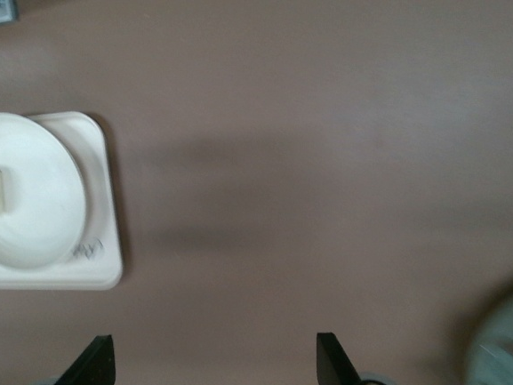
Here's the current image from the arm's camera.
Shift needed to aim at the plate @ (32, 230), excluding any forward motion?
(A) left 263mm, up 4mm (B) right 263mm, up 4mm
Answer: (A) left 263mm, up 4mm
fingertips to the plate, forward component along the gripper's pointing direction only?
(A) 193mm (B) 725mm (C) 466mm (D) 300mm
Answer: (D) 300mm
